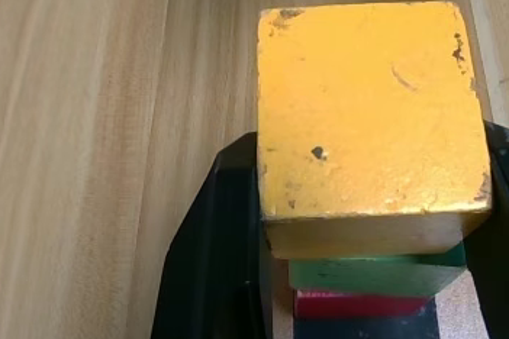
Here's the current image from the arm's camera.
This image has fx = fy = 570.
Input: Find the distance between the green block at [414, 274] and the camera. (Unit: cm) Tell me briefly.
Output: 13.1 centimetres or so.
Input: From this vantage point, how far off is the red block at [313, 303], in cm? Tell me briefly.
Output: Its depth is about 16.3 centimetres.
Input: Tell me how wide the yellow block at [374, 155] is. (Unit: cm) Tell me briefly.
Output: 4.1 centimetres, roughly.
